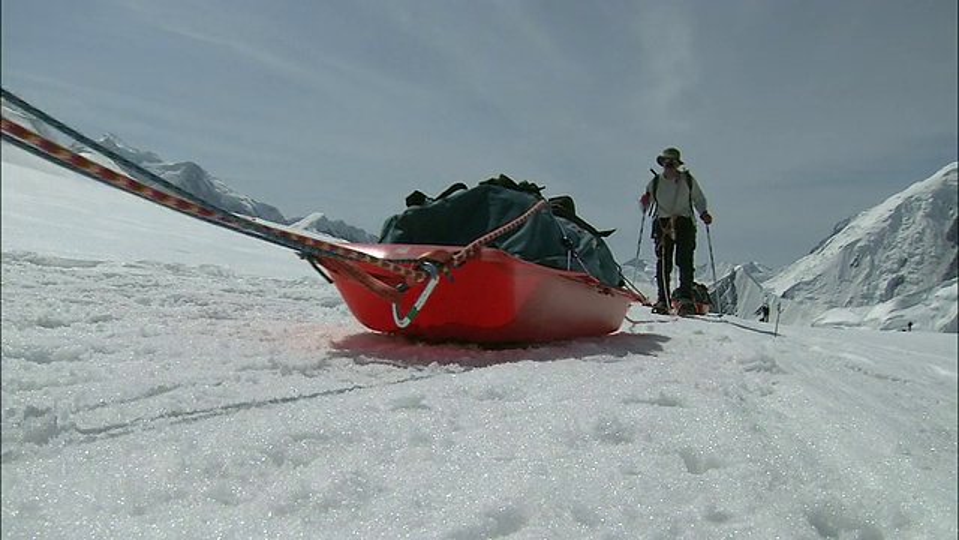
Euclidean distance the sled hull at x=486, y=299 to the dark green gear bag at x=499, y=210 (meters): 0.24
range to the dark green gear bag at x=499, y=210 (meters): 1.58
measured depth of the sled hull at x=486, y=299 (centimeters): 143
